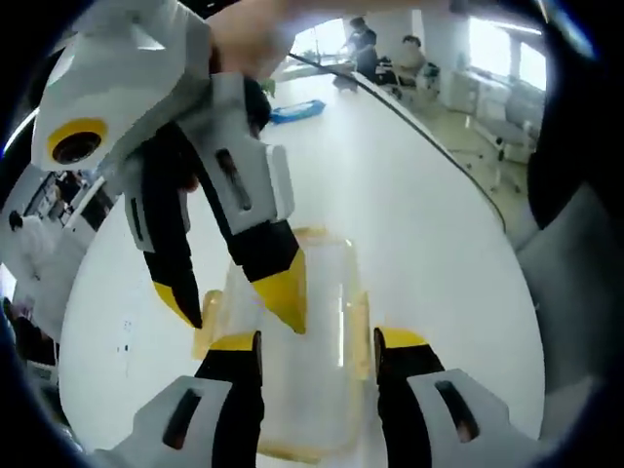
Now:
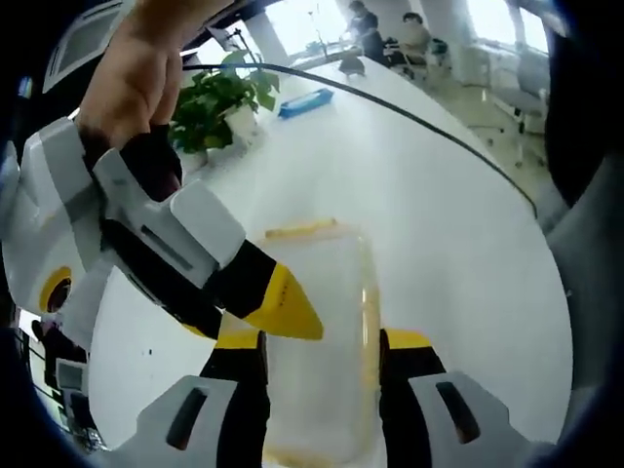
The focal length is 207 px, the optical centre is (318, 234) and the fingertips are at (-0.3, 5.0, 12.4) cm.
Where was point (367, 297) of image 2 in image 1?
[354, 299]
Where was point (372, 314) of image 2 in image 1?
[361, 314]
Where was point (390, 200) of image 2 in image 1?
[374, 213]
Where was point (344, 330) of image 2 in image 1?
[329, 329]
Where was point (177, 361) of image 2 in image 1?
[157, 359]
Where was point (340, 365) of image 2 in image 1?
[326, 361]
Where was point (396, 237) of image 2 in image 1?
[379, 247]
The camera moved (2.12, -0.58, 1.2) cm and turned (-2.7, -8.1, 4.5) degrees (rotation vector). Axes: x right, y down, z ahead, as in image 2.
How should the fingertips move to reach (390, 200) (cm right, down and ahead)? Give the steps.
In image 1: (374, 213)
Lens distortion: too large to triangulate
Estimated depth ≈ 24.4 cm
Right of the camera ≈ 9.0 cm
Down from the camera ≈ -4.2 cm
Offset = (right, down, depth) − fingertips = (9.0, -4.2, 24.4) − (-0.3, 5.0, 12.4) = (9.3, -9.2, 12.0) cm
Between the fingers? no
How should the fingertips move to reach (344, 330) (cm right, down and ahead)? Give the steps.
In image 1: (329, 329)
Lens distortion: small
Without the rotation = (329, 329) rotated by (2.7, 8.1, -4.5) degrees = (365, 317)
Parallax in x = 365 − 344 = 21 px
Pixels from centre = 365 − 318 = 47 px
Depth = (focal length × move right − pixels from centre × move ahead) ÷ parallax = (207 × 2.12 − 47 × 1.2) ÷ 21 = (438.84 − 56.4) ÷ 21 = 382.44 ÷ 21 = 18.2 cm
Right of the camera ≈ 2.5 cm
Down from the camera ≈ 9.2 cm
Offset = (right, down, depth) − fingertips = (2.5, 9.2, 18.2) − (-0.3, 5.0, 12.4) = (2.8, 4.2, 5.8) cm
Between the fingers? no
